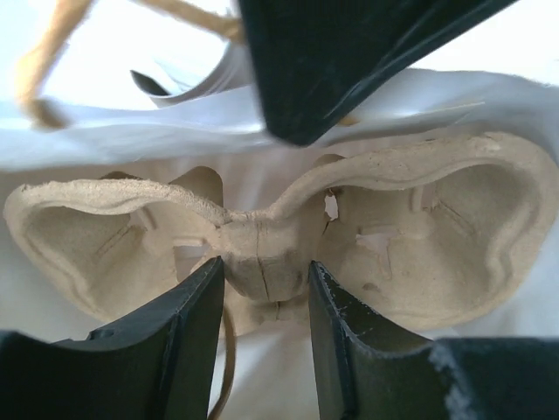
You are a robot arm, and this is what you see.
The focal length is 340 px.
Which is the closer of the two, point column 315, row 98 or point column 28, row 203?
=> point column 315, row 98
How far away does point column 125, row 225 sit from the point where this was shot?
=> 17 centimetres
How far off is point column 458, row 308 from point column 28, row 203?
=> 18 centimetres
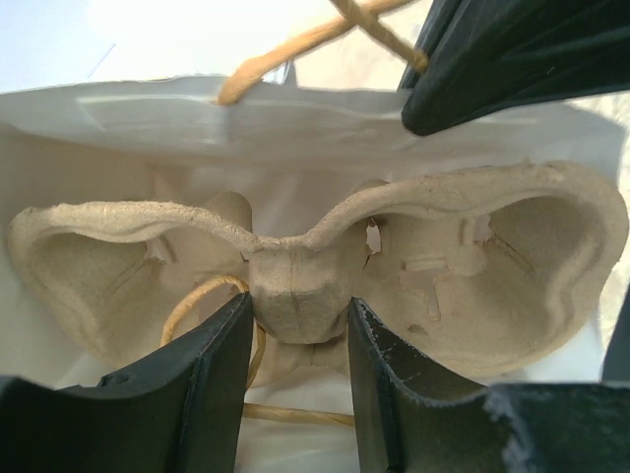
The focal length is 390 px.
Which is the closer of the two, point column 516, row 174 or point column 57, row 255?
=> point column 516, row 174
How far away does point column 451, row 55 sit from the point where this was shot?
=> 9 centimetres
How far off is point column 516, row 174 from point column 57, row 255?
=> 16 centimetres
